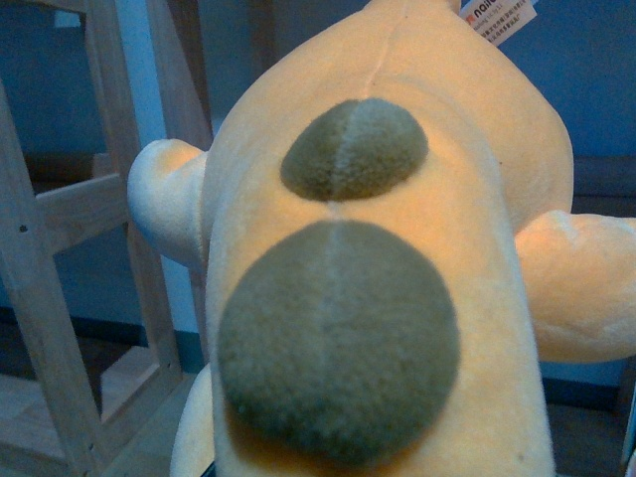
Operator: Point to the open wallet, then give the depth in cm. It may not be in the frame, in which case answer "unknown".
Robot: unknown
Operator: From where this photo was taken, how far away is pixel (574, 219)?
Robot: 11 cm.
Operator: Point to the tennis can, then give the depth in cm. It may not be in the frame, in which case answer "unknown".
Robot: unknown
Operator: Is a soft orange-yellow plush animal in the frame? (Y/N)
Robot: Y.
